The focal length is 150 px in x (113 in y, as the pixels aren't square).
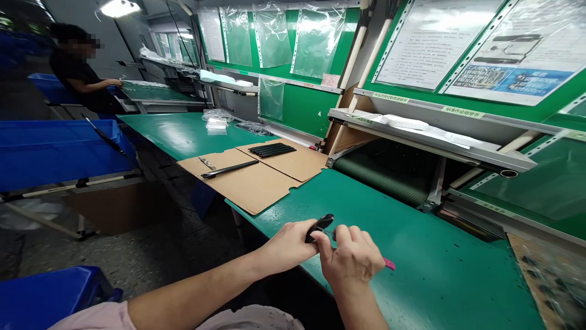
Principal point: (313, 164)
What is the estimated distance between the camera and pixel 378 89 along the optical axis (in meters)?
0.583

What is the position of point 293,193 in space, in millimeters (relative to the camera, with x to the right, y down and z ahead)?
(-77, 148, 557)

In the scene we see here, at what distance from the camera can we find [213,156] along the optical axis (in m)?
1.249

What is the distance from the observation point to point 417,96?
20.64 inches

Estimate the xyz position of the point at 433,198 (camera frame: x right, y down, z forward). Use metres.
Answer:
(0.467, 0.173, 0.565)

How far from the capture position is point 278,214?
1.536 ft

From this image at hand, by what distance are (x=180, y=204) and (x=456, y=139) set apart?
6.693 feet

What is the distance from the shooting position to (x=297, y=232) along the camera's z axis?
237mm

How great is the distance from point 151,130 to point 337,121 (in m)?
1.148

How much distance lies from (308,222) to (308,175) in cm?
41.9

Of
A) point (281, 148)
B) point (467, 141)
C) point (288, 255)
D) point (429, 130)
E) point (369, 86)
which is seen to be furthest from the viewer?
point (281, 148)

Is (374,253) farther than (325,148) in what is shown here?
No

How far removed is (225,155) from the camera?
1.284 metres

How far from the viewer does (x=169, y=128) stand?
38.66 inches

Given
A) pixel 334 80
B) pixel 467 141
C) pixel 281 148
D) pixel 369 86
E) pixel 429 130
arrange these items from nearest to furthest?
pixel 467 141 < pixel 429 130 < pixel 369 86 < pixel 334 80 < pixel 281 148

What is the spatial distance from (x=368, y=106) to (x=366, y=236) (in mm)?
717

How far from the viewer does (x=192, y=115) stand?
1.313 meters

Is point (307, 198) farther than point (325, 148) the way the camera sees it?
No

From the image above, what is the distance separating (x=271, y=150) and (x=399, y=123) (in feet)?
2.084

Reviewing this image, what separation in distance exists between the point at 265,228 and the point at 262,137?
81.4 cm

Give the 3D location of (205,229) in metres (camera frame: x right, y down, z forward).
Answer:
(-0.894, 0.719, 1.211)

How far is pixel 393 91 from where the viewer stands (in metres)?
0.560
